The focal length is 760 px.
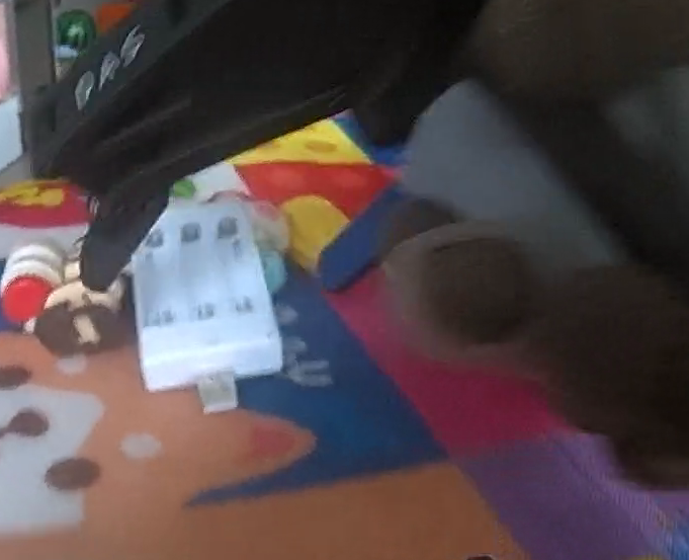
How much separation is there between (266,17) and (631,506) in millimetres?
170

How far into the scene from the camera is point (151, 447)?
8.68 inches

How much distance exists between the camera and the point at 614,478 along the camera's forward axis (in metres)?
0.224

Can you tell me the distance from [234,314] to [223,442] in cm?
4.8

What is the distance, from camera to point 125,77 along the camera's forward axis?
0.152 meters

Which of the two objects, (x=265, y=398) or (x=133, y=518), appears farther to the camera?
(x=265, y=398)

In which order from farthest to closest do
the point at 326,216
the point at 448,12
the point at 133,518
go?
the point at 326,216, the point at 133,518, the point at 448,12

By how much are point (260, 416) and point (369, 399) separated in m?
0.039

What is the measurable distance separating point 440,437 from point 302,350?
6.9 cm

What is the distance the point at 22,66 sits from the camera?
231.2cm

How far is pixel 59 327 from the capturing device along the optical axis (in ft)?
0.877

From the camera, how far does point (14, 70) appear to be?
2144mm

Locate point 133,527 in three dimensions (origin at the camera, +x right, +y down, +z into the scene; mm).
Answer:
(-56, 66, 189)

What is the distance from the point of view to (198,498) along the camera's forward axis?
20.2 centimetres

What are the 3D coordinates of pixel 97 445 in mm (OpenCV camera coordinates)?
(-75, 50, 219)

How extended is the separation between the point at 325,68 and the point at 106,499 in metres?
0.129

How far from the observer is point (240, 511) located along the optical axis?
0.199 m

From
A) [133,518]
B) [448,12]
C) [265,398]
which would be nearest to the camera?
[448,12]

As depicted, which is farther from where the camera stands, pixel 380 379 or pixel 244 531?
pixel 380 379

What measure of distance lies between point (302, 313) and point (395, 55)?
169 millimetres

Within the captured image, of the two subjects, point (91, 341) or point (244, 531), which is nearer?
point (244, 531)

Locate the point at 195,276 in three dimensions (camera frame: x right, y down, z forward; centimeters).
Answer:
(-5.3, -0.1, 26.9)

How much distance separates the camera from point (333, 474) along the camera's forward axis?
0.710 feet
